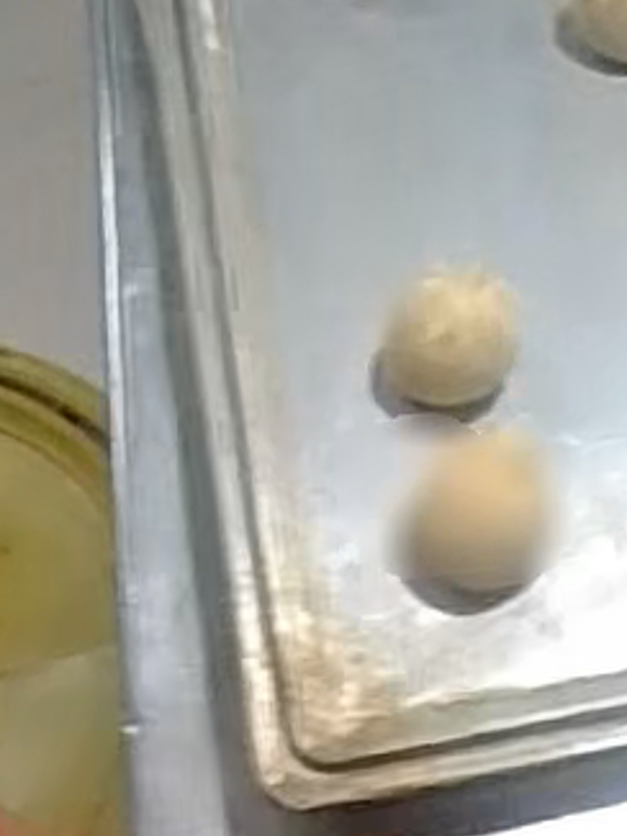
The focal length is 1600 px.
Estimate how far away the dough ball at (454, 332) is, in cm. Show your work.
Edges: (445, 268), (445, 414)
Actual span ≈ 4.8 cm
Span in pixels = 414 - 268 = 146 px
Distance = focal length × actual span / span in pixels = 1600 × 4.8 / 146 = 52.6 cm
